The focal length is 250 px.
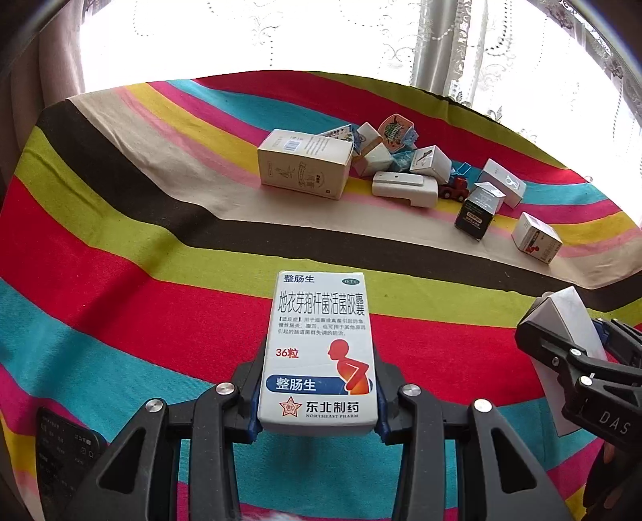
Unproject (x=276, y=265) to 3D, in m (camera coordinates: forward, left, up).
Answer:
(0.189, 0.034, -0.004)

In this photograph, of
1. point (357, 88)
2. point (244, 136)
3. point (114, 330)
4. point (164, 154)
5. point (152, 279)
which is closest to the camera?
point (114, 330)

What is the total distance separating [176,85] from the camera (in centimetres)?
23.8

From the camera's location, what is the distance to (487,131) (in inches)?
13.11

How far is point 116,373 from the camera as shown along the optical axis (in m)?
0.108

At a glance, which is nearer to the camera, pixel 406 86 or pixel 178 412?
pixel 178 412

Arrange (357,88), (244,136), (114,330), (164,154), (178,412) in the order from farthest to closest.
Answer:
(357,88) → (244,136) → (164,154) → (114,330) → (178,412)

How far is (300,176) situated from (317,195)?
0.030 m

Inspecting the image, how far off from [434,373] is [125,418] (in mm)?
196

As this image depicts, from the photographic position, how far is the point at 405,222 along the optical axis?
252mm

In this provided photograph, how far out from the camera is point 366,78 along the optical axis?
0.306 m

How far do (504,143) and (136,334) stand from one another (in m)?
0.588

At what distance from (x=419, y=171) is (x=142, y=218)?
31.6 centimetres

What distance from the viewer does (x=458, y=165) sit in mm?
347

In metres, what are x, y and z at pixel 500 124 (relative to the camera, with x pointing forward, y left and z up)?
(0.332, -0.347, 0.272)

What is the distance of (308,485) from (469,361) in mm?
128

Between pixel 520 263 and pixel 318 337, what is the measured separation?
0.914ft

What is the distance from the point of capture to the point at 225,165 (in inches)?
9.84

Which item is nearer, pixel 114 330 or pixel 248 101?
pixel 114 330

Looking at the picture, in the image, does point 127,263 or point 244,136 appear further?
point 244,136

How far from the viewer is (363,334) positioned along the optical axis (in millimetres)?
91

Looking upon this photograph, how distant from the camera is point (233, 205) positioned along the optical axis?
0.778ft

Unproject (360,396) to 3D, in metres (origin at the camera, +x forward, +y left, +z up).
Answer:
(0.074, -0.014, -0.046)
